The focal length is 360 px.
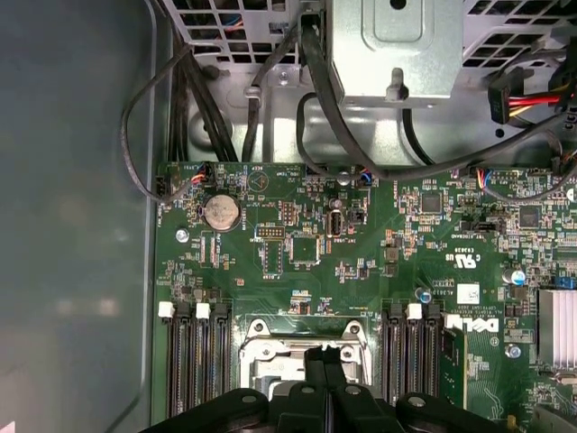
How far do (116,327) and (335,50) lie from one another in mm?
158

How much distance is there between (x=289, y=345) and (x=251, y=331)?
0.023 m

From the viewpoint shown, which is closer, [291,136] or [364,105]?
[364,105]

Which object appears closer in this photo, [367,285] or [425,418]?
[425,418]

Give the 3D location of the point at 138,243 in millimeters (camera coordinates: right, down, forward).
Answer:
(-81, 11, 196)

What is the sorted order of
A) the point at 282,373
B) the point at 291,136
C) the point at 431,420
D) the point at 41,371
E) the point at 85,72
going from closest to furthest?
the point at 431,420, the point at 41,371, the point at 85,72, the point at 282,373, the point at 291,136

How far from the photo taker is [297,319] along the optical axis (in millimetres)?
209

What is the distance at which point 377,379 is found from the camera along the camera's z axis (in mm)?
206

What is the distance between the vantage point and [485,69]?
0.717 ft

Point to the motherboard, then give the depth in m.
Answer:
(297, 261), 0.210 m

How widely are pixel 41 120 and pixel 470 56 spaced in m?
0.215

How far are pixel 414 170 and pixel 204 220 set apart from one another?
0.404 feet

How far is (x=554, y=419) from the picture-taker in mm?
171

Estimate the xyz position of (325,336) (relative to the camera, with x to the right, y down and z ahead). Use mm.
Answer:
(23, 66, 206)

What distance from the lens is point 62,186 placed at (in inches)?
5.18

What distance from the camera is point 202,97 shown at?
21.9cm

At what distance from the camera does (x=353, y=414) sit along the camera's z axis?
92 mm

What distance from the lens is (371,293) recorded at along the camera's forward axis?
20.9cm
